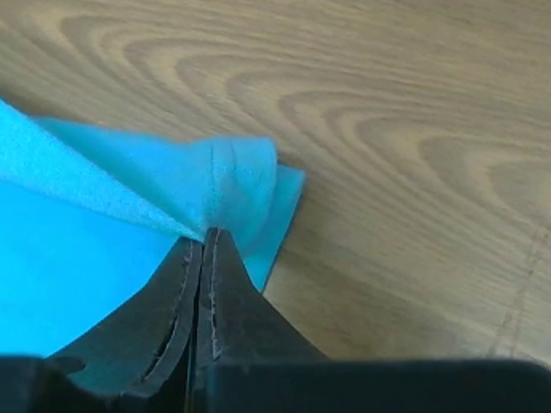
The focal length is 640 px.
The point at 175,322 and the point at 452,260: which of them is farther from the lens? The point at 452,260
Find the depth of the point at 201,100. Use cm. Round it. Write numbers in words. Twenty-two centimetres
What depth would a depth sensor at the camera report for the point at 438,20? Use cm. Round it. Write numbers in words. Twenty-one centimetres
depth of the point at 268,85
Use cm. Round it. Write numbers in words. Twenty-one centimetres
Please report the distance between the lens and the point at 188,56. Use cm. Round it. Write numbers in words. Twenty-two centimetres
